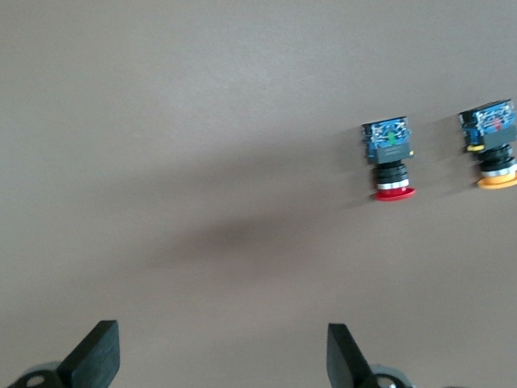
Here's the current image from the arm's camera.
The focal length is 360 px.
**Question:** Suppose the frame were flipped horizontally; would the red-capped button at pixel [390, 159] then be rightward of the orange-capped button at pixel [494, 146]?
**Answer:** yes

**Question:** If I put my fingers on the left side of the orange-capped button at pixel [494, 146], from the camera's view, are they between the orange-capped button at pixel [494, 146] and the red-capped button at pixel [390, 159]?
**Answer:** yes

